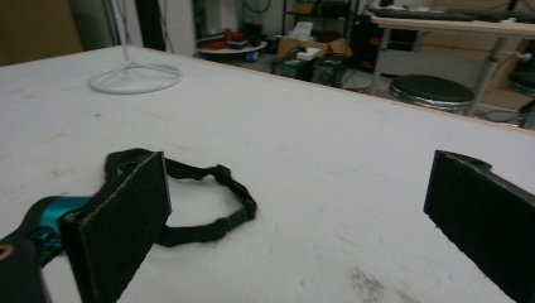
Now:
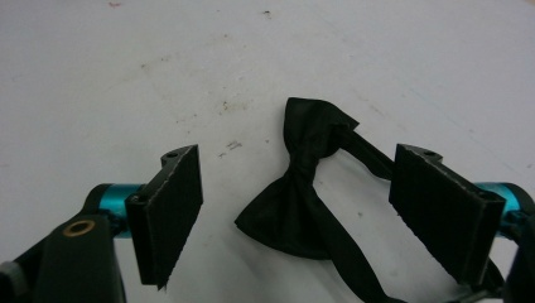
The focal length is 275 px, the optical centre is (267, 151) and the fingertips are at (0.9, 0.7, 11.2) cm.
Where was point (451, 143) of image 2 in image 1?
[234, 152]
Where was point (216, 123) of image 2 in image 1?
[45, 186]
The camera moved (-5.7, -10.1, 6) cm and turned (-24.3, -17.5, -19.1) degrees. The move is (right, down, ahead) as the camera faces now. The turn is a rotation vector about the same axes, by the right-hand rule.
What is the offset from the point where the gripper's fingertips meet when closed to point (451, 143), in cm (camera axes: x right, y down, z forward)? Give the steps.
Match in image 1: (234, 152)
Lens distortion: small
Corrected for the turn = (234, 152) rotated by (24.3, 17.5, 19.1) degrees = (342, 31)
Shift in y = 31 - 143 = -112 px
Pixels from centre = 31 - 151 = -120 px
Depth = (focal length * move down - pixels from centre * move ahead) / shift = (275 * (-10.1) - (-120) * 6) / (-112) = (-2777.5 - (-720)) / (-112) = -2057.5 / (-112) = 18.4 cm
Right of the camera = (x - centre x) * depth / focal length = (451 - 267) * 18.4 / 275 = 12.3 cm
Down from the camera = (y - centre y) * depth / focal length = (143 - 151) * 18.4 / 275 = -0.5 cm
Offset = (right, down, depth) - fingertips = (12.3, -0.5, 18.4) - (0.9, 0.7, 11.2) = (11.4, -1.2, 7.2) cm
Is that point where the fingertips would close? no
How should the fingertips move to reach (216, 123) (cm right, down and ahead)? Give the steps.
Match in image 1: (45, 186)
Lens distortion: small
Corrected for the turn = (45, 186) rotated by (24.3, 17.5, 19.1) degrees = (166, 16)
Shift in y = 16 - 123 = -107 px
Pixels from centre = 16 - 151 = -135 px
Depth = (focal length * move down - pixels from centre * move ahead) / shift = (275 * (-10.1) - (-135) * 6) / (-107) = (-2777.5 - (-810)) / (-107) = -1967.5 / (-107) = 18.4 cm
Right of the camera = (x - centre x) * depth / focal length = (216 - 267) * 18.4 / 275 = -3.4 cm
Down from the camera = (y - centre y) * depth / focal length = (123 - 151) * 18.4 / 275 = -1.9 cm
Offset = (right, down, depth) - fingertips = (-3.4, -1.9, 18.4) - (0.9, 0.7, 11.2) = (-4.3, -2.6, 7.2) cm
Is that point where the fingertips would close? no
